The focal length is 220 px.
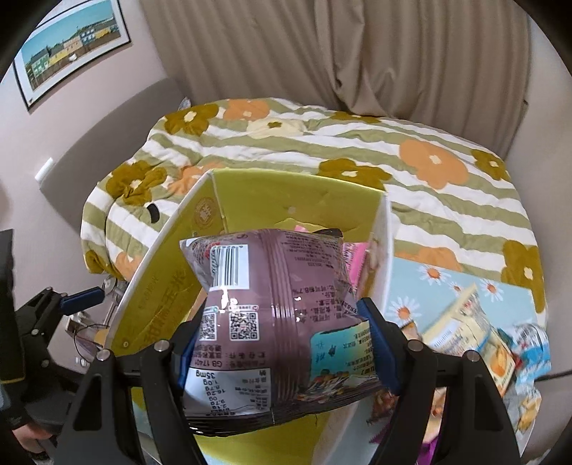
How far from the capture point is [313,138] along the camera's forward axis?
801 millimetres

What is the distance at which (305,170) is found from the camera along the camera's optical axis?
721 millimetres

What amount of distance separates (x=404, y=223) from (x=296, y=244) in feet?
1.851

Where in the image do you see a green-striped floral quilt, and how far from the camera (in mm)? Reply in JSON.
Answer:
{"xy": [357, 143], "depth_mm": 744}

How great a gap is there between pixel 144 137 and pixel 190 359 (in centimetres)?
131.6

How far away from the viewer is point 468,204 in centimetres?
53.7

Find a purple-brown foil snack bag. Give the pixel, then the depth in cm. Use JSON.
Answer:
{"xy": [271, 315], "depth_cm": 7.1}

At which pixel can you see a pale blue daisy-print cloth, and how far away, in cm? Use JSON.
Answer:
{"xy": [443, 283], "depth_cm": 27.4}

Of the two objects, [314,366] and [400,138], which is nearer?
[314,366]

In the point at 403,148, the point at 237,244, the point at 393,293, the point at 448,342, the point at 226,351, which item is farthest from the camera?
the point at 403,148

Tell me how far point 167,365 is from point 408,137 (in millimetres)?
956

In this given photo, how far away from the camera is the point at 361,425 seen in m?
0.177

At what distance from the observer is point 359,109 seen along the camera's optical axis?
88.2 centimetres

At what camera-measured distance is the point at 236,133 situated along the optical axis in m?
0.886

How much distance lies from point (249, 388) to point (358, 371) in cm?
4.2

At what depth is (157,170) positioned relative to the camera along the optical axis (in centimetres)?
77.5

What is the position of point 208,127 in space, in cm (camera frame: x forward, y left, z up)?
(91.0, 37.4, 56.2)

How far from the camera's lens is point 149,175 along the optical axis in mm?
766

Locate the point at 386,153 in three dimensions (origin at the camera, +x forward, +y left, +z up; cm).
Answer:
(69.4, -36.4, 32.7)

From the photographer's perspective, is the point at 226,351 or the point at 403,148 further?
the point at 403,148
